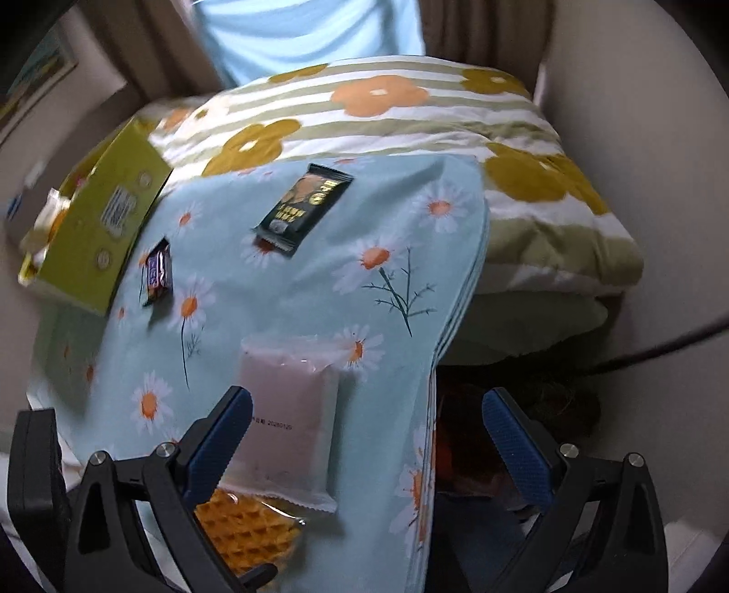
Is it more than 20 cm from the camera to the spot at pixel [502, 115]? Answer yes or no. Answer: Yes.
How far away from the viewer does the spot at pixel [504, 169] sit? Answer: 38.5 cm.
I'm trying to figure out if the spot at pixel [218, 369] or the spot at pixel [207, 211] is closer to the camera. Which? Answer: The spot at pixel [218, 369].
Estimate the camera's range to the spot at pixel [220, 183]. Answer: 29.1 cm.
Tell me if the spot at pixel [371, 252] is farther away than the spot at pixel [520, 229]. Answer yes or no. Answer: No.
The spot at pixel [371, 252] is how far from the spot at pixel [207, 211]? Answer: 20.4 cm.
